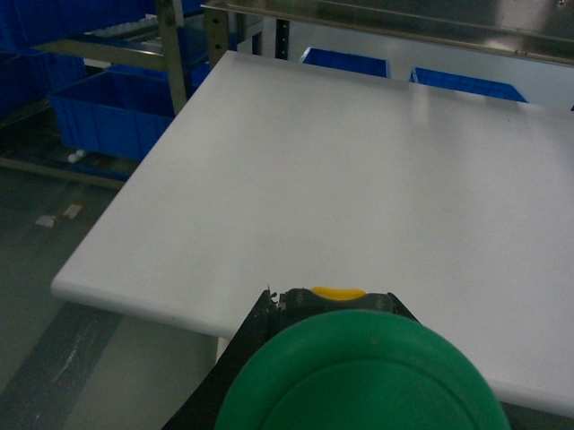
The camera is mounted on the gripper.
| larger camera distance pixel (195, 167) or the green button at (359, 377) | Pixel (195, 167). |
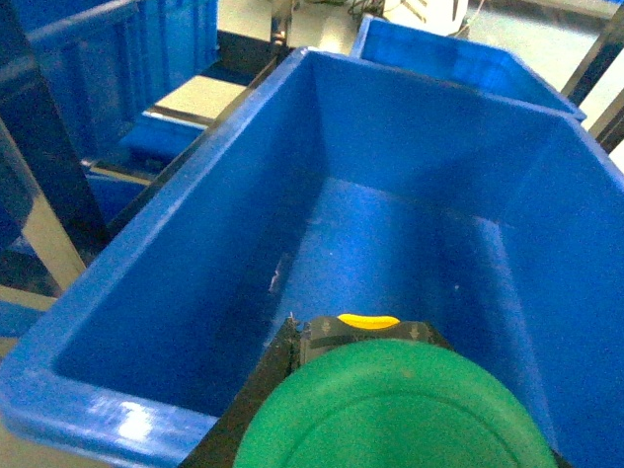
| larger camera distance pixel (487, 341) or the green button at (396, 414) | Pixel (487, 341). |
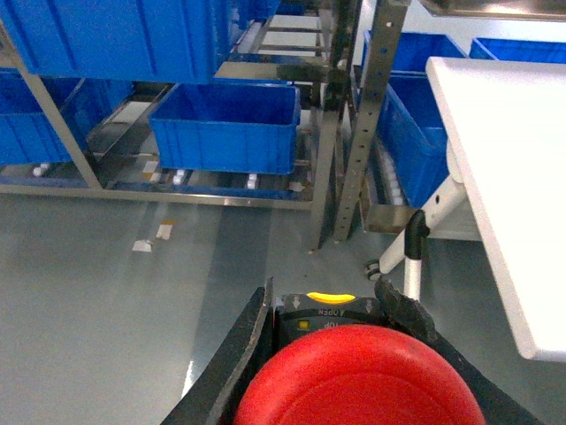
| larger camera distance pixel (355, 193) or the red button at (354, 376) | Pixel (355, 193). |
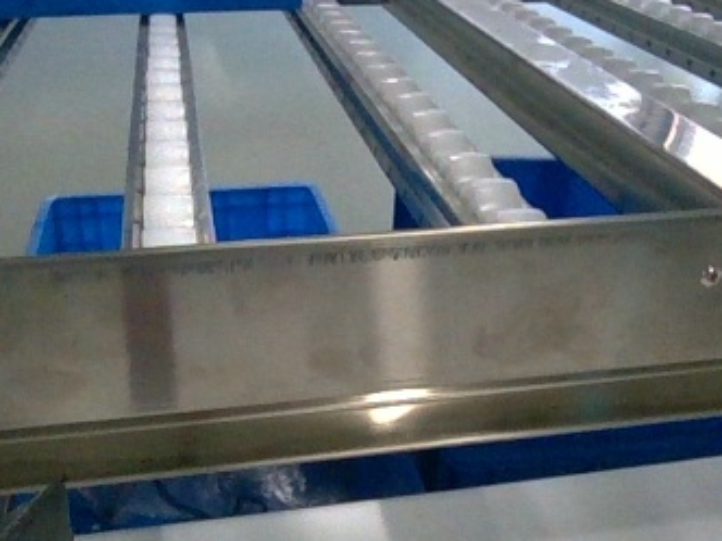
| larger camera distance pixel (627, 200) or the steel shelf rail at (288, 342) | Pixel (627, 200). |
